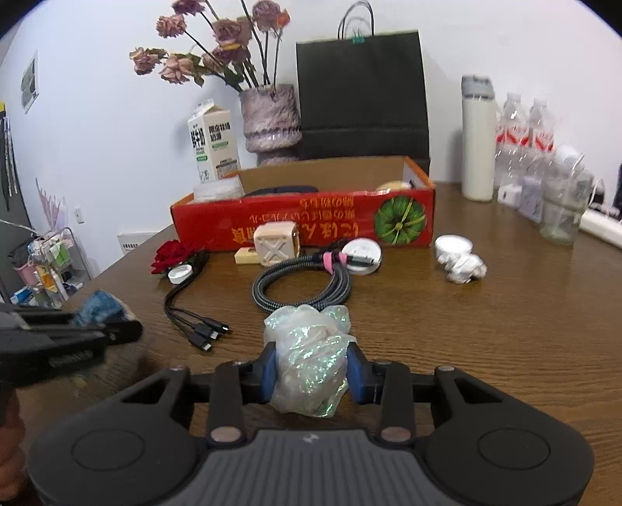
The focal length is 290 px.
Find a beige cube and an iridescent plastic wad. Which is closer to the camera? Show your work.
Beige cube: pixel (276, 243), depth ≈ 29.8 cm
Iridescent plastic wad: pixel (309, 362), depth ≈ 11.9 cm
Depths: 11.9 < 29.8
Closer: iridescent plastic wad
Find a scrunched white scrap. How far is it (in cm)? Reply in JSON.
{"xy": [465, 267], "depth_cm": 23.3}
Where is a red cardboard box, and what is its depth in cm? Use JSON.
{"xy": [303, 226], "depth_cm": 32.0}
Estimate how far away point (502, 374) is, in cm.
15.5
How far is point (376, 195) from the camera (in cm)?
28.6
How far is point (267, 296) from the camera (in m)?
0.265
